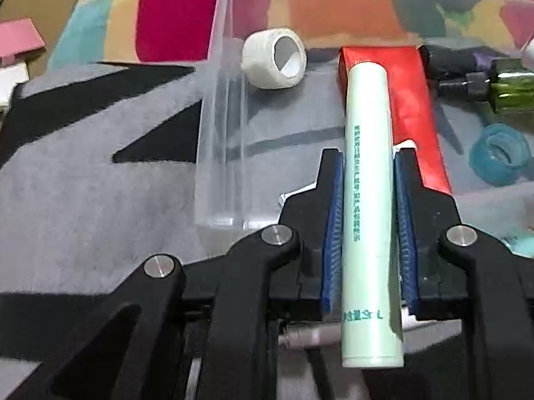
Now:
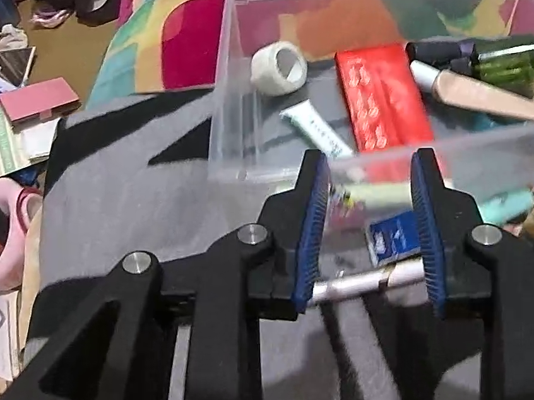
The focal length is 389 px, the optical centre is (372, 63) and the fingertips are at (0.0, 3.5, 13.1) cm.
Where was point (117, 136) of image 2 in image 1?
[80, 114]
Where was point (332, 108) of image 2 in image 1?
[329, 112]
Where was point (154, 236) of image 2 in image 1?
[116, 247]
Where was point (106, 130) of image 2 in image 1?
[69, 105]
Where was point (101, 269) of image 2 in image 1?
[55, 280]
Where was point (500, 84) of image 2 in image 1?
[514, 108]
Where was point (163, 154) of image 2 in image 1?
[132, 148]
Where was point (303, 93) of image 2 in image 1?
[299, 90]
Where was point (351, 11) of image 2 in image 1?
[357, 0]
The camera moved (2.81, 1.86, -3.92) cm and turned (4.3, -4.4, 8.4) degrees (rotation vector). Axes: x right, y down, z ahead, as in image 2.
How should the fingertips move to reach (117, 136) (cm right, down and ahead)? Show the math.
Match in image 1: (80, 114)
Lens distortion: too large to triangulate
Depth by eye ≈ 24.6 cm
Right of the camera ≈ -19.4 cm
Down from the camera ≈ 5.6 cm
Offset = (right, down, depth) - fingertips = (-19.4, 5.6, 24.6) - (0.0, 3.5, 13.1) = (-19.4, 2.1, 11.5) cm
Would closing now pinch that exact spot? no
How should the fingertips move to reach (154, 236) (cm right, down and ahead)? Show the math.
Match in image 1: (116, 247)
Lens distortion: too large to triangulate
Depth by eye ≈ 18.7 cm
Right of the camera ≈ -12.8 cm
Down from the camera ≈ 10.3 cm
Offset = (right, down, depth) - fingertips = (-12.8, 10.3, 18.7) - (0.0, 3.5, 13.1) = (-12.8, 6.8, 5.6) cm
Would closing now pinch that exact spot? no
